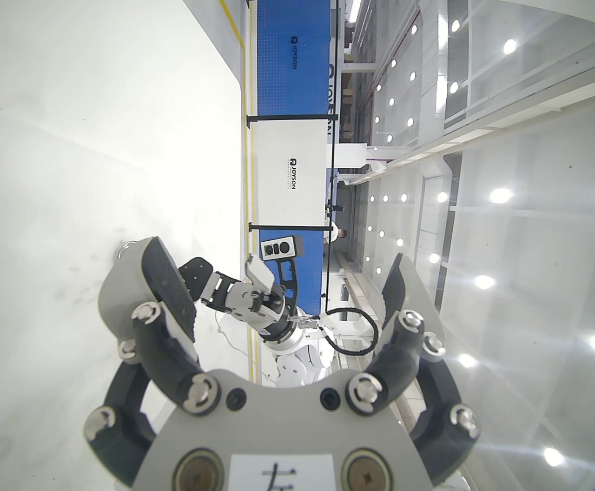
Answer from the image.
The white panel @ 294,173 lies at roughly 3.00 metres from the camera.
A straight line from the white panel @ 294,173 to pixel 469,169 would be 8.36 metres long.
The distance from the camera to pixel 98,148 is 0.19 metres.
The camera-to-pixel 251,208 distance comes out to 3.23 metres.
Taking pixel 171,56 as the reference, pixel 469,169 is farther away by 7.57 metres.
